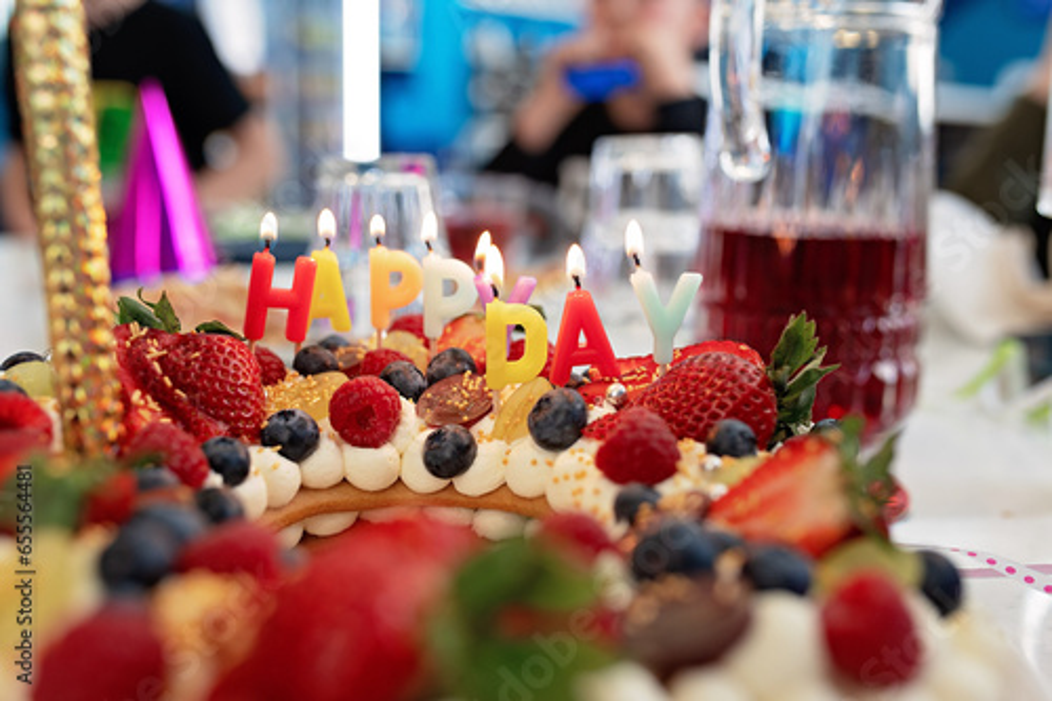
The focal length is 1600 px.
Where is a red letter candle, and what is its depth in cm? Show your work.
Pixel: (577, 327)
Opposite edges: (569, 379), (575, 245)
Size in pixels = √((575 − 569)² + (379 − 245)²) = 134 px
Real size ≈ 3.8 cm
Distance from the camera = focal length × real size / size in pixels = 1600 × 3.8 / 134 = 45.4 cm
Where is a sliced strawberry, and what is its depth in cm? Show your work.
Pixel: (792, 499)
Opposite edges: (710, 518), (846, 485)
Size in pixels = √((846 − 710)² + (518 − 485)²) = 140 px
Real size ≈ 3.3 cm
Distance from the camera = focal length × real size / size in pixels = 1600 × 3.3 / 140 = 37.7 cm
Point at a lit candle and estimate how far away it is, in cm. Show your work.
Pixel: (503, 333)
Opposite edges: (495, 247), (518, 382)
Size in pixels = √((518 − 495)² + (382 − 247)²) = 137 px
Real size ≈ 3.8 cm
Distance from the camera = focal length × real size / size in pixels = 1600 × 3.8 / 137 = 44.4 cm
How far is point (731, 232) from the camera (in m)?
0.579
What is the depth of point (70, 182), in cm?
36.7
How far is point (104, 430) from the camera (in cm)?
38.5
